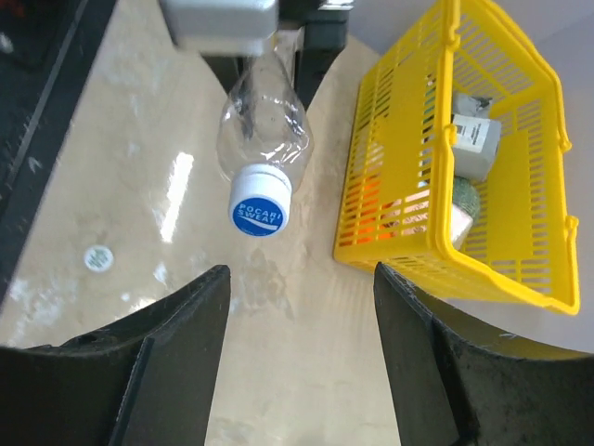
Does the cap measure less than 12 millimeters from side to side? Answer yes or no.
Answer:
No
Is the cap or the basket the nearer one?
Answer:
The cap is in front.
